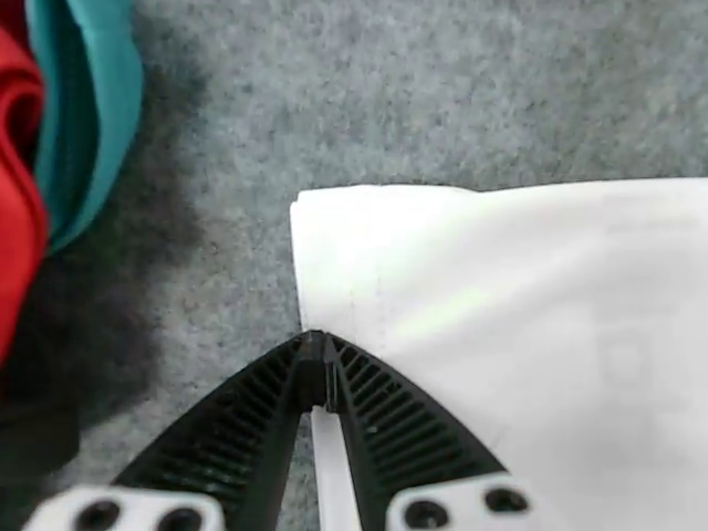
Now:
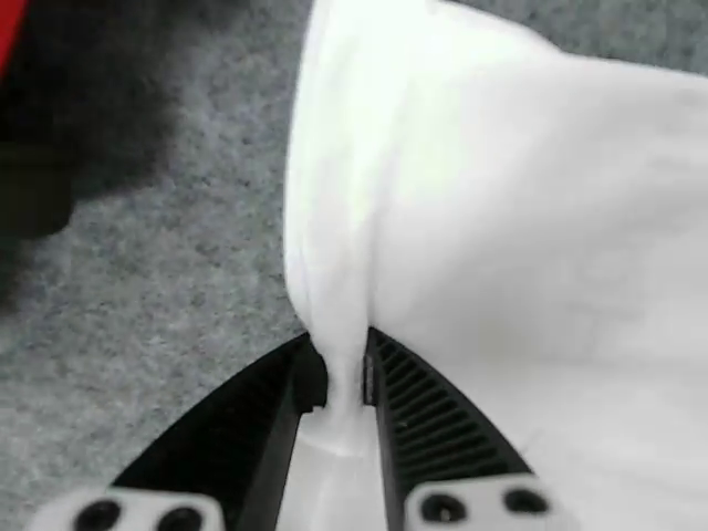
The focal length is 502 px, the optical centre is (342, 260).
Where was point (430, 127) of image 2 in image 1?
[369, 296]
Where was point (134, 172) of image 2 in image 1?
[132, 391]
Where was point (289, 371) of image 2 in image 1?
on the gripper
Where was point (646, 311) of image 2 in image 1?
[615, 409]
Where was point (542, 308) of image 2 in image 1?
[520, 429]
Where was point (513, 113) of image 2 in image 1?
[432, 270]
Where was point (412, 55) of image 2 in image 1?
[338, 247]
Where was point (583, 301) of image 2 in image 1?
[554, 413]
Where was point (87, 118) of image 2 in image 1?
[90, 357]
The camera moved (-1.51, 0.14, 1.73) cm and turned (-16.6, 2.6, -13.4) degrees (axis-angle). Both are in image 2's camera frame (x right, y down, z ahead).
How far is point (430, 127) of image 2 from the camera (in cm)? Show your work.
Same point in image 1: (369, 296)
Lens distortion: small
Corrected for the turn = (369, 296) rotated by (16.6, -2.6, 13.4) degrees = (355, 153)
Disparity in x = 355 - 430 = -75 px
Pixels from centre = 355 - 342 = 13 px
Depth = (focal length × move right - pixels from centre × move ahead) / disparity = (502 × (-1.51) - 13 × 1.73) / (-75) = (-758.02 - 22.49) / (-75) = -780.51 / (-75) = 10.4 cm
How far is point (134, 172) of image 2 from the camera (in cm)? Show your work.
Same point in image 1: (132, 391)
Lens distortion: small
Corrected for the turn = (132, 391) rotated by (16.6, -2.6, 13.4) degrees = (101, 191)
Disparity in x = 101 - 134 = -33 px
Pixels from centre = 101 - 342 = -241 px
Depth = (focal length × move right - pixels from centre × move ahead) / disparity = (502 × (-1.51) - (-241) × 1.73) / (-33) = (-758.02 - (-416.93)) / (-33) = -341.09 / (-33) = 10.3 cm
